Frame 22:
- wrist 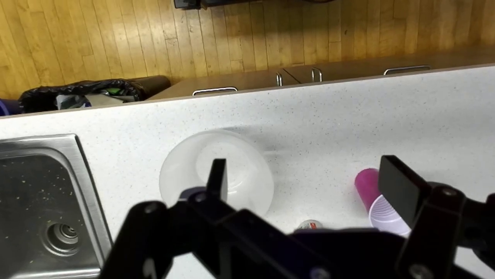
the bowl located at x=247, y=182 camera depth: 57.7 cm
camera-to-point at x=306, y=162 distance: 57.1 cm
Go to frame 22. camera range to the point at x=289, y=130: 54.9 cm
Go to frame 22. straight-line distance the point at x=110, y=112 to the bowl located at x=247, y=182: 29.5 cm
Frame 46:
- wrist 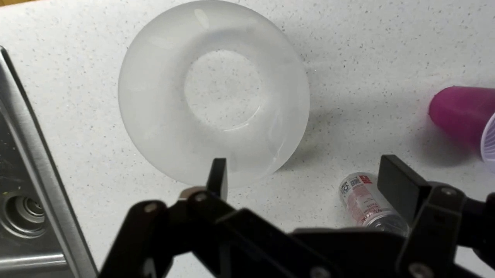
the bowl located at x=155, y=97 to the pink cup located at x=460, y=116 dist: 34.5 cm
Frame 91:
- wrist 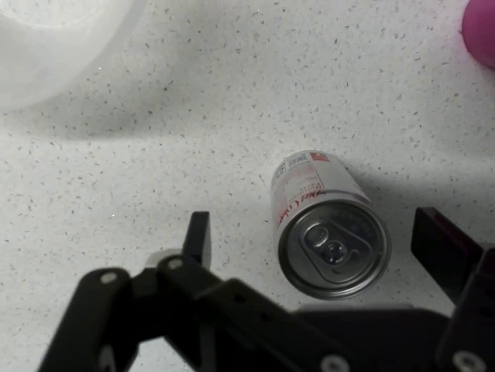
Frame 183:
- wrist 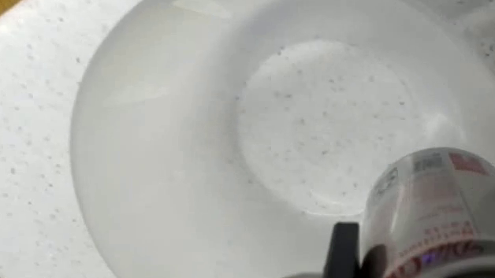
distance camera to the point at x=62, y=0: 33.7 cm
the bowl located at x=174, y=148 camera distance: 29.9 cm
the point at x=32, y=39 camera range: 35.1 cm
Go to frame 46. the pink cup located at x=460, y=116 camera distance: 32.2 cm
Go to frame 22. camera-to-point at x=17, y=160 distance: 69.5 cm
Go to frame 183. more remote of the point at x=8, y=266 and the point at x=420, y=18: the point at x=8, y=266
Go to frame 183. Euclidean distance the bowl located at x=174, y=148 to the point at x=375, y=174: 11.0 cm
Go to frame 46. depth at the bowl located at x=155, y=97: 31.5 cm
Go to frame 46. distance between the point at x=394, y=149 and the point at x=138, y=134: 33.5 cm
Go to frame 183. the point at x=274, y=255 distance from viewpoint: 31.9 cm
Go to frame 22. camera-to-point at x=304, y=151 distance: 56.4 cm
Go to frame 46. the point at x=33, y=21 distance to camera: 34.9 cm
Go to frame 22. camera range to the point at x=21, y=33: 133.0 cm
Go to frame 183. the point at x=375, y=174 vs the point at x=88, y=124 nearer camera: the point at x=88, y=124
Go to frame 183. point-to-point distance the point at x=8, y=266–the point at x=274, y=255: 20.3 cm
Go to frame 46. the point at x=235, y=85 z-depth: 36.8 cm
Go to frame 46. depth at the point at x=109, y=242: 45.1 cm
